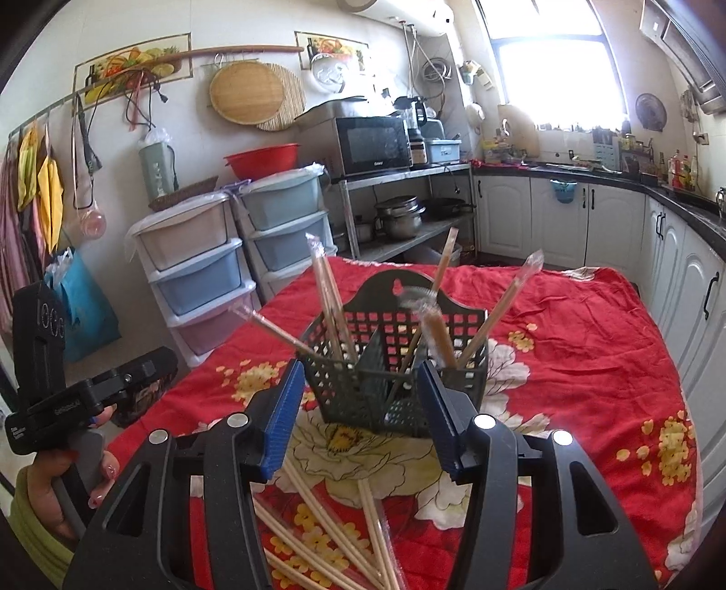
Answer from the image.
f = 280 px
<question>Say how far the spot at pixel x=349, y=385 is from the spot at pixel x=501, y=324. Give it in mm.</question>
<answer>I get 279 millimeters.</answer>
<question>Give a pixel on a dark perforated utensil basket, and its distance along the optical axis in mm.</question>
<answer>x=395, y=336, 299 millimeters</answer>
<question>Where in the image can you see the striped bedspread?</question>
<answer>I can't find the striped bedspread in this picture.</answer>
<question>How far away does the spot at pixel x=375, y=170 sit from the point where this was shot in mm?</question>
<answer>1120 millimeters from the camera.</answer>
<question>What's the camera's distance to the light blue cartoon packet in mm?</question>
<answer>I can't tell, because I don't see any light blue cartoon packet.</answer>
